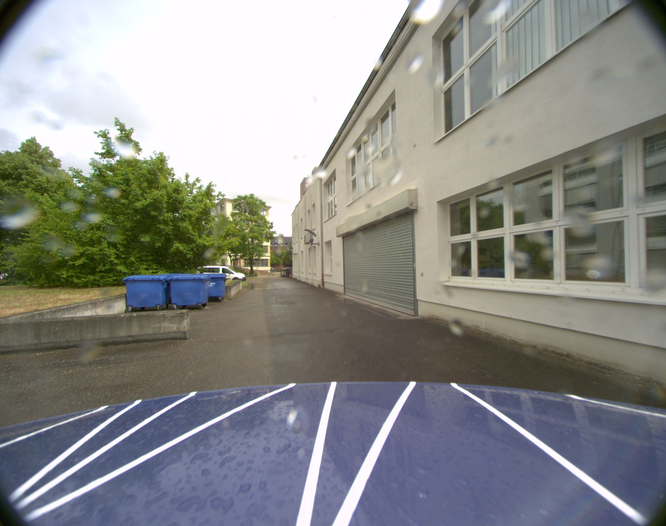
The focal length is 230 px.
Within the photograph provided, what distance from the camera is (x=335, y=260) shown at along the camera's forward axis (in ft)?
47.3

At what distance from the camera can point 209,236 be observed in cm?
1487

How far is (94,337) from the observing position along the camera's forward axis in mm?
4161

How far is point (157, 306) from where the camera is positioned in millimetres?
8324

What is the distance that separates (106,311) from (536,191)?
11509 millimetres

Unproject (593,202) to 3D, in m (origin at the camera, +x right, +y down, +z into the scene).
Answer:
(5.73, -1.41, 5.18)

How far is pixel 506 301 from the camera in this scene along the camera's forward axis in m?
4.32

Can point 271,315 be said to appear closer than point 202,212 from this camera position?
Yes

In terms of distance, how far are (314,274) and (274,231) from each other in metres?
27.2

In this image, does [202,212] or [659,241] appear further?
[202,212]

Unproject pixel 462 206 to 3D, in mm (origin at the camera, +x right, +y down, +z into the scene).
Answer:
(3172, -1468, 5774)

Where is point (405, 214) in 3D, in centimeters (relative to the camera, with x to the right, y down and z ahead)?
(206, -149, 679)

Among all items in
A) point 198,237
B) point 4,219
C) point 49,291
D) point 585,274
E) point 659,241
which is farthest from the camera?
point 4,219

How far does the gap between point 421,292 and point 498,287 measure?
2.09m

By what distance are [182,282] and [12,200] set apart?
24584 mm

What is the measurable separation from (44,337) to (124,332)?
111cm

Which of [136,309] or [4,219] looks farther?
[4,219]

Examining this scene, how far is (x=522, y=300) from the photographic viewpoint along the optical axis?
4.22 meters

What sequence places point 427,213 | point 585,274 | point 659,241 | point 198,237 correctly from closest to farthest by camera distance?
point 427,213
point 659,241
point 585,274
point 198,237

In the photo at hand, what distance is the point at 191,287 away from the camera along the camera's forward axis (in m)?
8.61

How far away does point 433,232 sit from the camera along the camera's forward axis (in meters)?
6.12

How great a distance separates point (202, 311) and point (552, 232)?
10.2m

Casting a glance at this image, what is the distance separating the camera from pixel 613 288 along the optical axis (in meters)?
7.66
